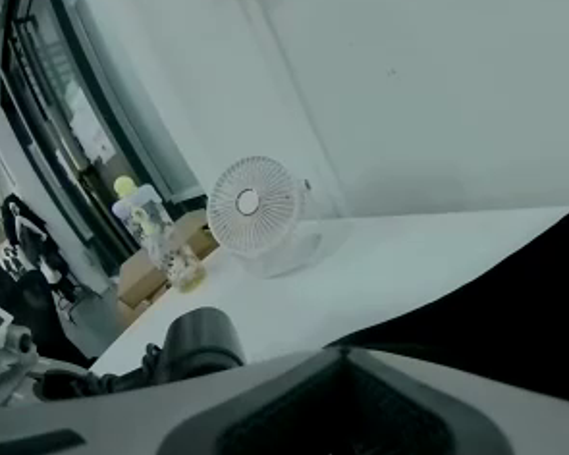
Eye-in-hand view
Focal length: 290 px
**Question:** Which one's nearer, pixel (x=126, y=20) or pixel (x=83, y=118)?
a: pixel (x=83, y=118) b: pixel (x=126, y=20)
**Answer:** b

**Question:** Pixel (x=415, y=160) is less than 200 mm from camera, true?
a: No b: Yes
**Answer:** a

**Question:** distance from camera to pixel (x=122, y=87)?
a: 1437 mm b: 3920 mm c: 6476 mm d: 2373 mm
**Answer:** a

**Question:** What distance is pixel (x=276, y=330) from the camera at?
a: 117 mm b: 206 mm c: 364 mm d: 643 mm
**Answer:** c

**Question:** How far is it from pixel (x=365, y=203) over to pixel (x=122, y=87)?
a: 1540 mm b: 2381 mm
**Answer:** a

